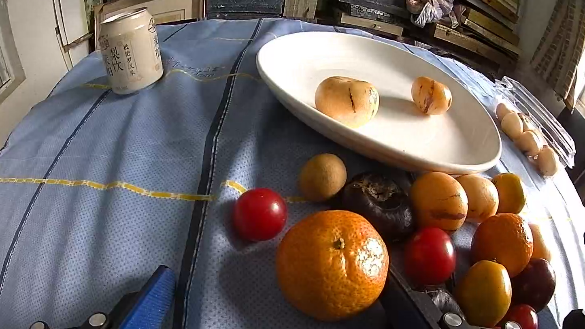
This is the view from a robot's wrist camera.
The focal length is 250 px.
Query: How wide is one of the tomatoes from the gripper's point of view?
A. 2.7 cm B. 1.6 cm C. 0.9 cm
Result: A. 2.7 cm
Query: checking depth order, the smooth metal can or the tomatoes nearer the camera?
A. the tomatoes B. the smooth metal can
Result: A. the tomatoes
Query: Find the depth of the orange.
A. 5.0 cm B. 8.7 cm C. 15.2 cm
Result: B. 8.7 cm
